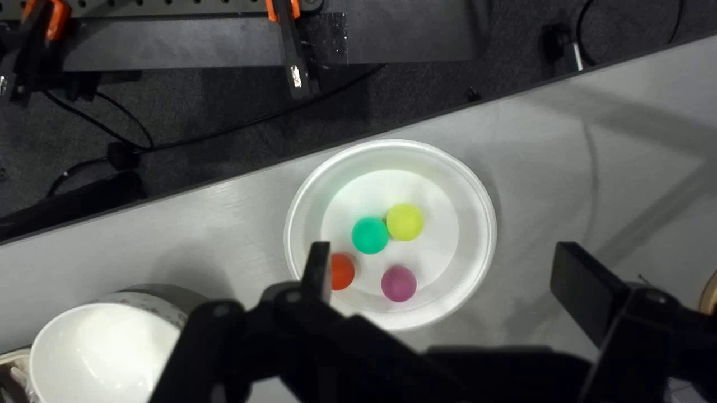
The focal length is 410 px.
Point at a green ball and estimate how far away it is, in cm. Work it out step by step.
Position in the image: (369, 234)
Endpoints: (352, 235), (388, 235)
Apparent span = 388 - 352 = 36 px
Real span ~ 3.8 cm
Distance from the camera = focal length * real span / apparent span = 410 * 3.8 / 36 = 43.3 cm
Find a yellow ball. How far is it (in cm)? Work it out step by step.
Position in the image: (404, 219)
Endpoints: (386, 221), (423, 221)
Apparent span = 423 - 386 = 37 px
Real span ~ 3.9 cm
Distance from the camera = focal length * real span / apparent span = 410 * 3.9 / 37 = 43.2 cm
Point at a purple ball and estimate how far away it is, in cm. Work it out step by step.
Position in the image: (399, 279)
Endpoints: (386, 271), (411, 296)
Apparent span = sqrt((411 - 386)**2 + (296 - 271)**2) = 35 px
Real span ~ 3.8 cm
Distance from the camera = focal length * real span / apparent span = 410 * 3.8 / 35 = 44.5 cm
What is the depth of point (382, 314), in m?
0.488
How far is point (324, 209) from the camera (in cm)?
45.0
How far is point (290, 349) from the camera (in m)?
0.116
